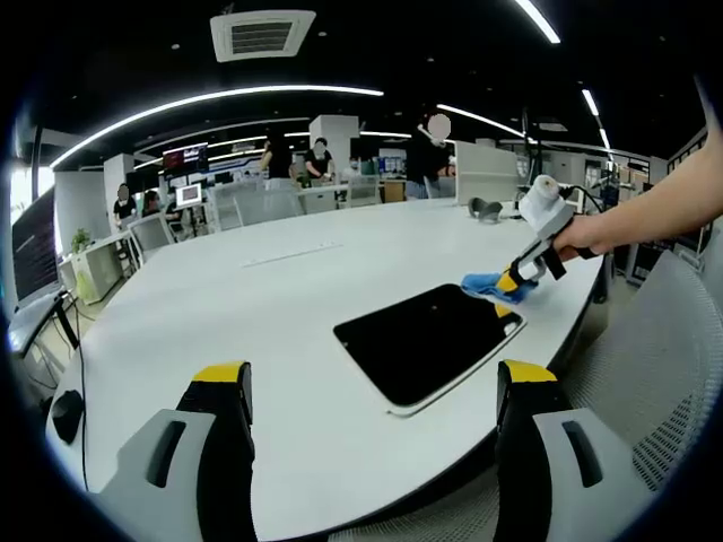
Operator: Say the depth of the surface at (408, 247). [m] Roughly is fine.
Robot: The surface at (408, 247) has a depth from the camera of 0.64 meters.
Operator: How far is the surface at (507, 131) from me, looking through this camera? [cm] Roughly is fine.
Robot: The camera is separated from the surface at (507, 131) by 463 centimeters.
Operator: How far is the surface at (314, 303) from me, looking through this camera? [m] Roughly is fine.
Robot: The estimated depth of the surface at (314, 303) from the camera is 0.38 meters.
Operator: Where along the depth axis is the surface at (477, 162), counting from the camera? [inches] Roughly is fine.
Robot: The z-distance from the camera to the surface at (477, 162) is 49 inches.
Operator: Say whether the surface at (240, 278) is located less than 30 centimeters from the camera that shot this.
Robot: No
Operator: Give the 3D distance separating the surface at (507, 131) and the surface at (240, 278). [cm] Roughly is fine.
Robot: The actual distance between the surface at (507, 131) and the surface at (240, 278) is close to 652 centimeters.
